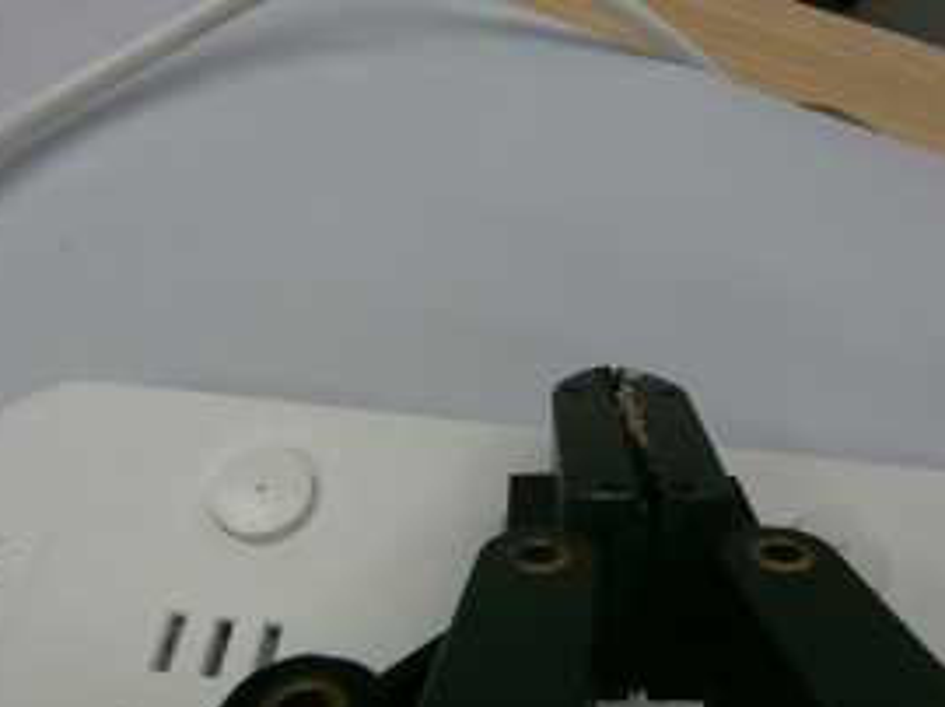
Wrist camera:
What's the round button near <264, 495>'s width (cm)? Best guess: 1.4 cm.
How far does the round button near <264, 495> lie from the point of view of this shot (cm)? Roughly 11.0 cm.
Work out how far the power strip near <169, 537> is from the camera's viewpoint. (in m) Looks like 0.107 m.
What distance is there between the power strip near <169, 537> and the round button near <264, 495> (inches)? roughly 0.6 in
